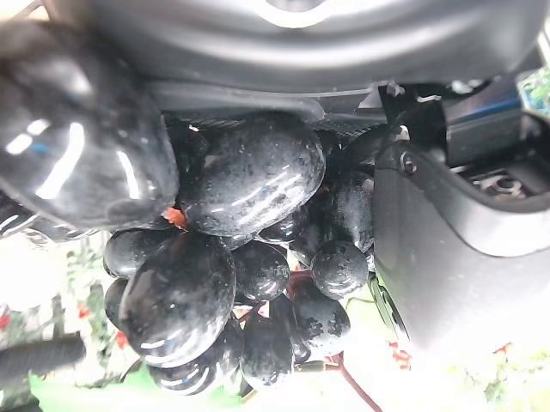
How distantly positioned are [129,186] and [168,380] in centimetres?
6.7

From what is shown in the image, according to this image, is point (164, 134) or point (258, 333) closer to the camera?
point (164, 134)

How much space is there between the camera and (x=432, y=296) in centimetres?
7.4

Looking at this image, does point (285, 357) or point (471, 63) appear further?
point (285, 357)

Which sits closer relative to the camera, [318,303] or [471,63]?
[471,63]

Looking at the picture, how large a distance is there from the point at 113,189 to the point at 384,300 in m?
0.094

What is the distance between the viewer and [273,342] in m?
0.103

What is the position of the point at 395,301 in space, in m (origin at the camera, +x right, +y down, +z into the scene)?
(0.037, 0.030, 0.090)

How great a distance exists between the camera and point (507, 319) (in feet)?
0.222

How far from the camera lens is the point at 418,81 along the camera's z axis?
6.0cm

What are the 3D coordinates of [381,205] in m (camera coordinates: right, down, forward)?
(0.029, -0.003, 0.082)

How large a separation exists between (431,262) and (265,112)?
0.060m

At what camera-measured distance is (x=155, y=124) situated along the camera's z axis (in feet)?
0.197

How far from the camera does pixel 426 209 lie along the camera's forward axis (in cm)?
6.6

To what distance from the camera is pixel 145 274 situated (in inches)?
2.81

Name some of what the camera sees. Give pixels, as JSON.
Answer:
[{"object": "grapes", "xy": [228, 257]}]

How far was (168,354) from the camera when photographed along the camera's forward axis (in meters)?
0.069

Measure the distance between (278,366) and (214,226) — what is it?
63mm
